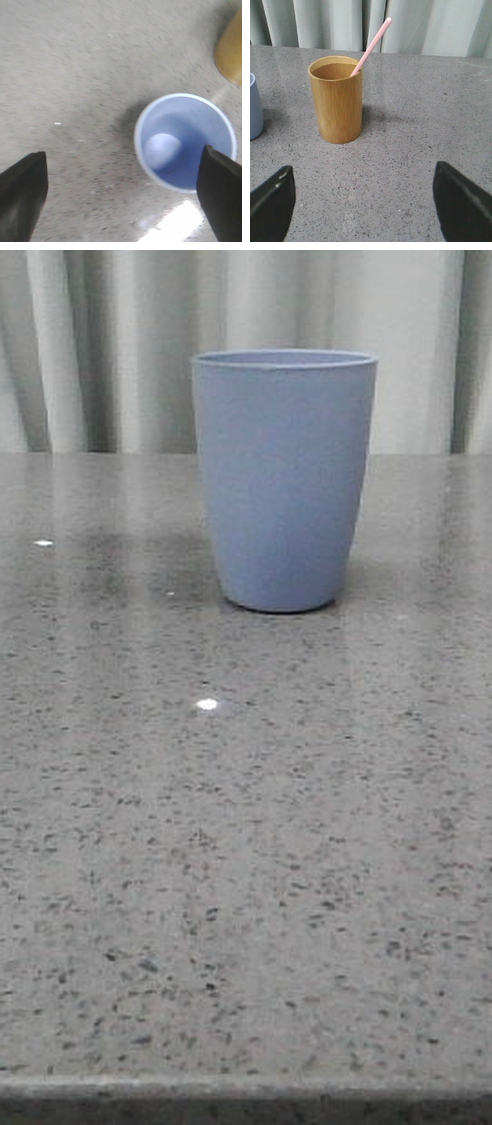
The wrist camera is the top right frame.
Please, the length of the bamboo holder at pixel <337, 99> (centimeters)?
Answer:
I'd put the bamboo holder at pixel <337, 99> at 14.5 centimeters.
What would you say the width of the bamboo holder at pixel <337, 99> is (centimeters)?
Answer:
Something like 7.6 centimeters.
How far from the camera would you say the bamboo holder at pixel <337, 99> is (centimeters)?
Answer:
It's about 36.9 centimeters away.
